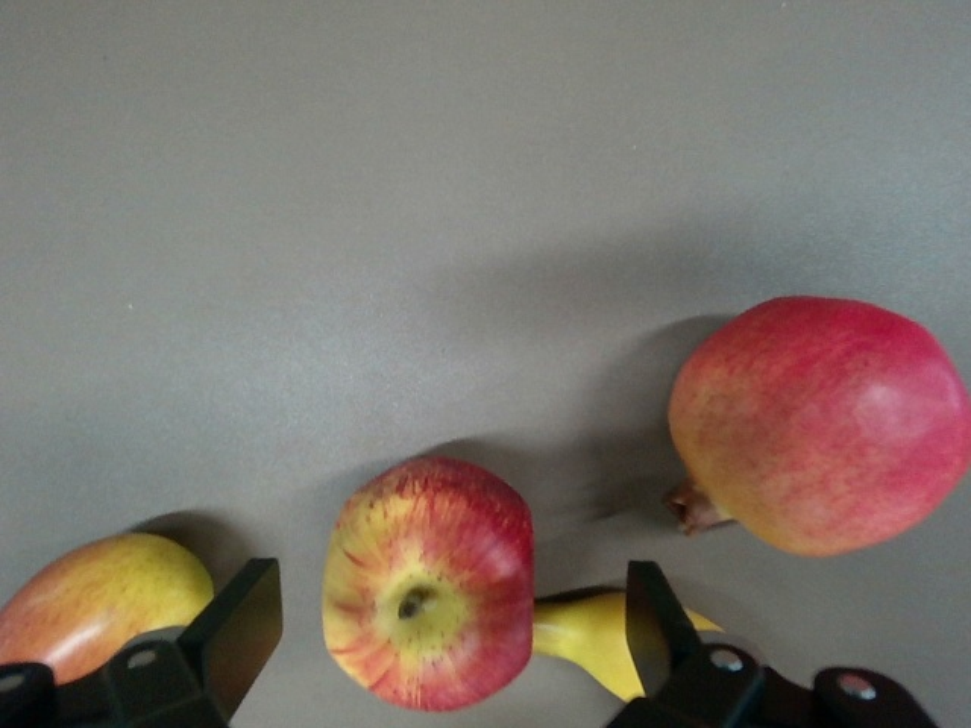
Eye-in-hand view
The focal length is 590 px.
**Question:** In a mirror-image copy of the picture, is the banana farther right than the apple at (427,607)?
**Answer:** no

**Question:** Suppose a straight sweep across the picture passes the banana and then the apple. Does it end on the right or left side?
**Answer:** left

